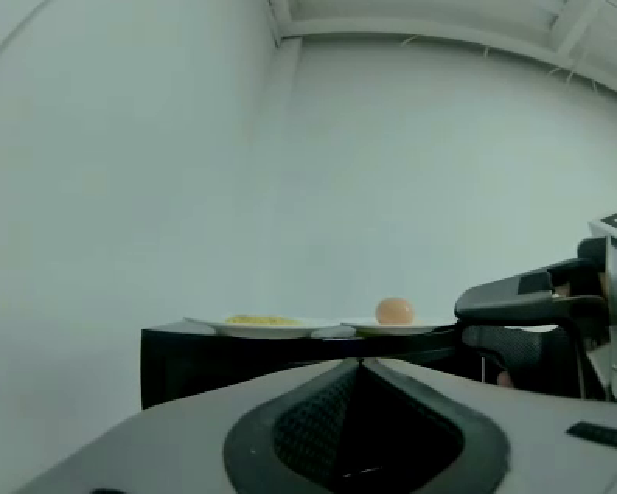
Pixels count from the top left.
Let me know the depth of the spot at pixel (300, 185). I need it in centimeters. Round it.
About 110 cm.

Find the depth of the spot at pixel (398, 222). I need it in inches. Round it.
That's 38 in.

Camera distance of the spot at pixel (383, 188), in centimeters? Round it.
Roughly 103 cm from the viewpoint.

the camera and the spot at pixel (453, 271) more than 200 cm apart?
nope

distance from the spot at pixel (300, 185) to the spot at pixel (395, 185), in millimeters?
Looks like 448 mm.

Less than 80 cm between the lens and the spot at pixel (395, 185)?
nope

